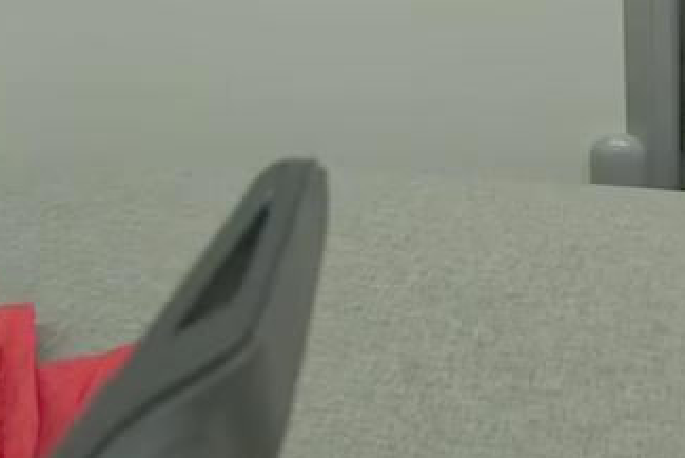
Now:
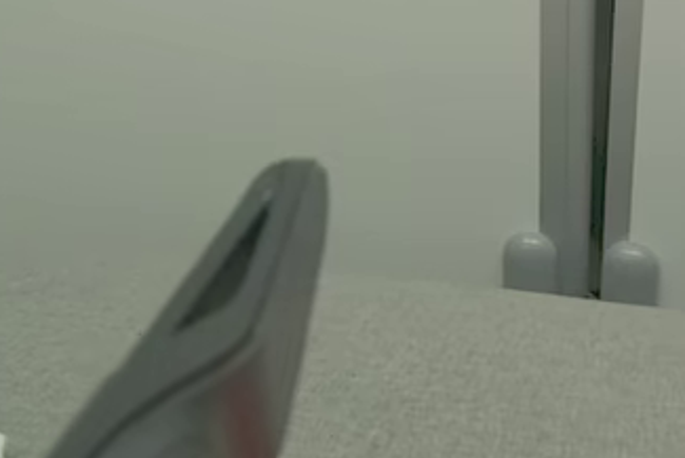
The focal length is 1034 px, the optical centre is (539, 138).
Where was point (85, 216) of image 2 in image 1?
[165, 140]
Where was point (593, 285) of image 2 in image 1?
out of view
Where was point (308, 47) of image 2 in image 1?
out of view
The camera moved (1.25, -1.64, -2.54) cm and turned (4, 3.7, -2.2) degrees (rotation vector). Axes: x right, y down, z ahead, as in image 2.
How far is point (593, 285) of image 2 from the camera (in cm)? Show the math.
Same point in image 1: out of view, so can't triangulate
Depth ≈ 74.4 cm
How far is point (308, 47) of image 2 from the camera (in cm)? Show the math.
Same point in image 1: out of view, so can't triangulate
Depth ≈ 70.4 cm
